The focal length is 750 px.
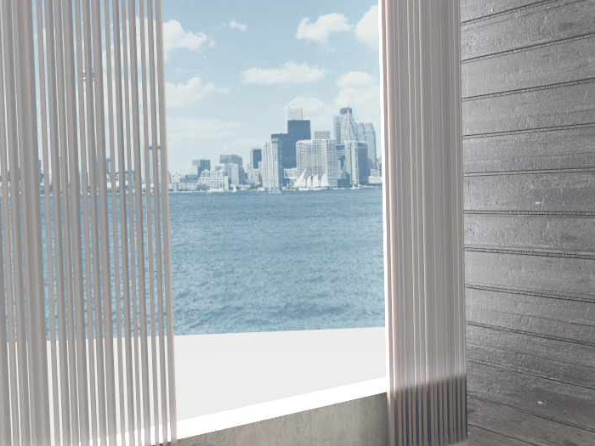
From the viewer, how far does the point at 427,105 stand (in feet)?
10.2

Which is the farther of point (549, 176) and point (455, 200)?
point (455, 200)

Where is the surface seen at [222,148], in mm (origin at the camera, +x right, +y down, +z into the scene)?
(-3138, -3122, 31456)

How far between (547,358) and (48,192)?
1585 mm

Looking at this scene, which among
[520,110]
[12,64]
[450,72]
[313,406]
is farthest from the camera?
[450,72]

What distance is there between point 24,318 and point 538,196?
159cm

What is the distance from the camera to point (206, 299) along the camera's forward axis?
31.7m

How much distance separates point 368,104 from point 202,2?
8.07m

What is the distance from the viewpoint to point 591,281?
2165mm

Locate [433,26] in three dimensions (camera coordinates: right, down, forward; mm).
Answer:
(559, -804, 3088)

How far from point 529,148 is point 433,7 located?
3.35ft

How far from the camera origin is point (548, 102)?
226 cm

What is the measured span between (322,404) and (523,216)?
43.7 inches

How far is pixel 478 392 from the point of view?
254 cm

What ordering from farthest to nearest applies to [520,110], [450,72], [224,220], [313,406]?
[224,220] > [450,72] > [313,406] > [520,110]

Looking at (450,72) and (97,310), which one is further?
(450,72)

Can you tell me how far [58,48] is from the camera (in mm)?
2232

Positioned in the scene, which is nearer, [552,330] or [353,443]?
[552,330]

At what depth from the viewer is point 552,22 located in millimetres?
2234

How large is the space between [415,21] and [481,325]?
128 centimetres

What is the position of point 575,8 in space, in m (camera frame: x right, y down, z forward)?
(0.80, -0.62, 2.17)

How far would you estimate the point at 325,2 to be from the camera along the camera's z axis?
31.5 metres

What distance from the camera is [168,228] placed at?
2.46m
